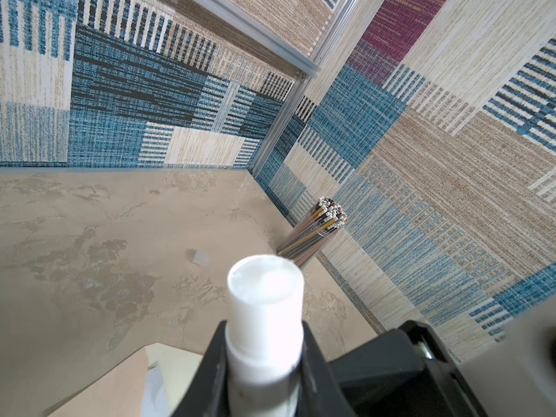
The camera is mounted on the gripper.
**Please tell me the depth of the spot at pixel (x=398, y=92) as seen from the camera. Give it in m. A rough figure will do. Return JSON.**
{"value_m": 0.60}

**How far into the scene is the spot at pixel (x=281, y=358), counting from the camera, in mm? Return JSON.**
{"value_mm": 66}

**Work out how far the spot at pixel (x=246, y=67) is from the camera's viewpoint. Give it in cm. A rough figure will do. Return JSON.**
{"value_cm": 60}

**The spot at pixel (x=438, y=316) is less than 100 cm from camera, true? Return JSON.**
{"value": true}

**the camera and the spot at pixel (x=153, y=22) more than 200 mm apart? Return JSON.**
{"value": true}

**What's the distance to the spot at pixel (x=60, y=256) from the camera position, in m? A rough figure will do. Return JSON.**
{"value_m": 0.34}

